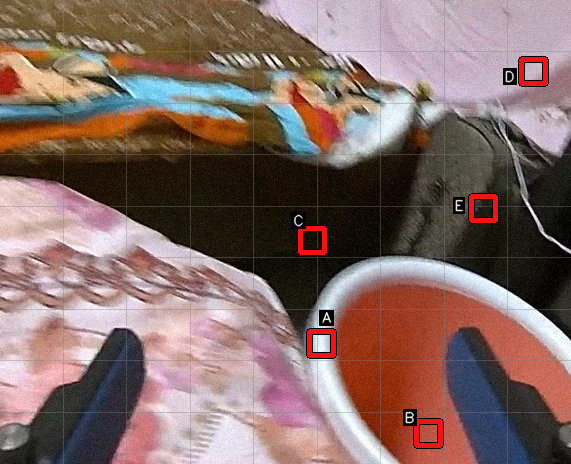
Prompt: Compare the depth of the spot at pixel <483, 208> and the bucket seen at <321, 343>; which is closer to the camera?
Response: bucket seen at <321, 343>

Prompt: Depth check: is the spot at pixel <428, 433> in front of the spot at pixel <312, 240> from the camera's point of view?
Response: Yes

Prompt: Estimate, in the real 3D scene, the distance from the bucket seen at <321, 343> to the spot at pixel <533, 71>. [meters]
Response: 0.981

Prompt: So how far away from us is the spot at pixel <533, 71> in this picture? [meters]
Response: 0.994

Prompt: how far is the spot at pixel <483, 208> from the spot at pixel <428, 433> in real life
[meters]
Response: 0.443

